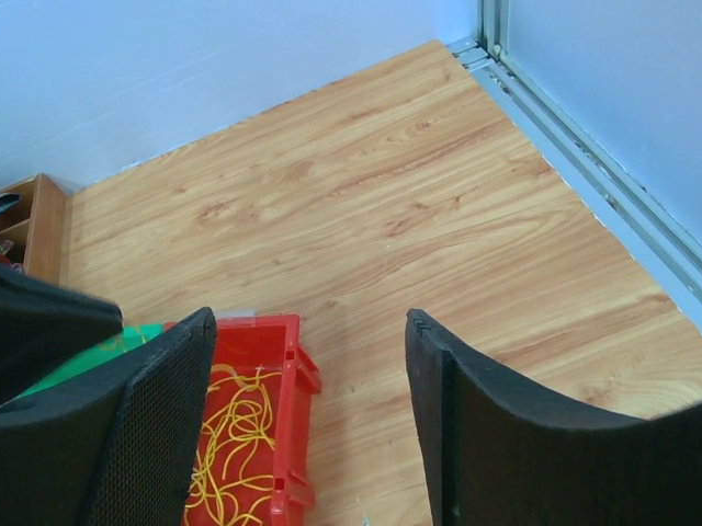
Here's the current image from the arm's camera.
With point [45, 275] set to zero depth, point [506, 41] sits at 3.9 inches.
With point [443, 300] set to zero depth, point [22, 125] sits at 5.0 inches.
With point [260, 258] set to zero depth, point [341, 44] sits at 4.1 inches.
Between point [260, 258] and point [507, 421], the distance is 18.1 inches.
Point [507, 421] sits 2.6 inches from the camera.
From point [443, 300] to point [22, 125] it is 21.5 inches.
